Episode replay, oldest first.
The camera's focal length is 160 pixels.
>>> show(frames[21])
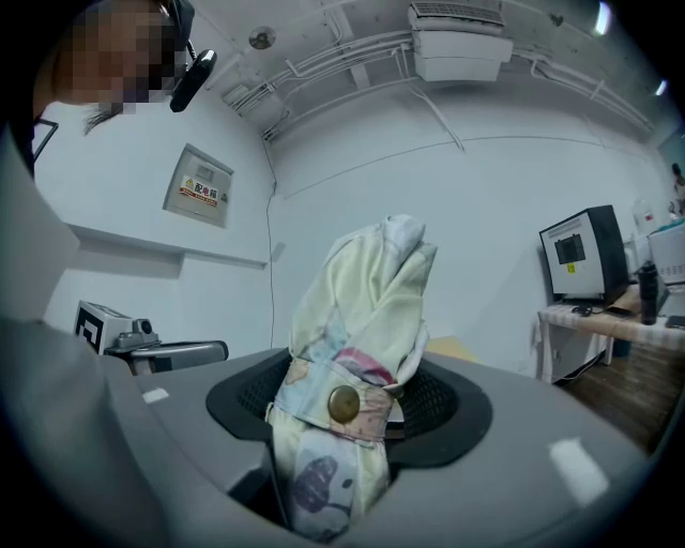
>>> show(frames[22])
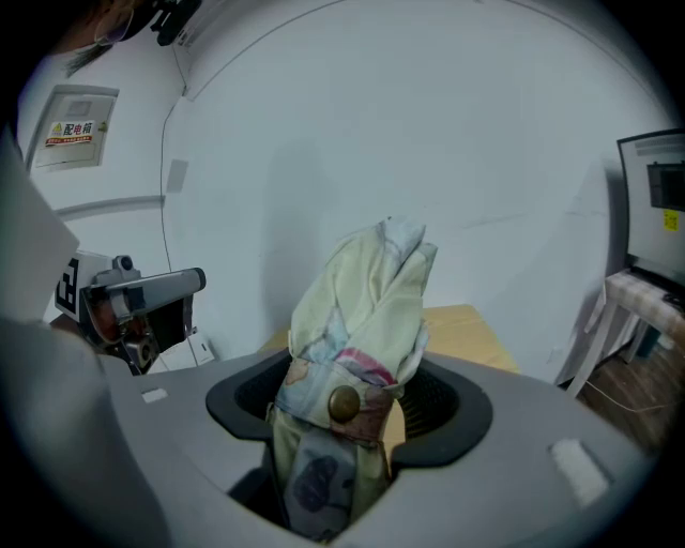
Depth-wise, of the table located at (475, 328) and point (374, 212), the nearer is the table located at (475, 328).
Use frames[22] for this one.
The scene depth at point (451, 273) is 0.41 m.
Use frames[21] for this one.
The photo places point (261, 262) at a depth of 1.24 m.
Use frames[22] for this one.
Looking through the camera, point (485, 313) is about 0.40 m away.
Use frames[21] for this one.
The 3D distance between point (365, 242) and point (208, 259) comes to 1.19 m.
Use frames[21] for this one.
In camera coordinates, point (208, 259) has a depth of 0.87 m.
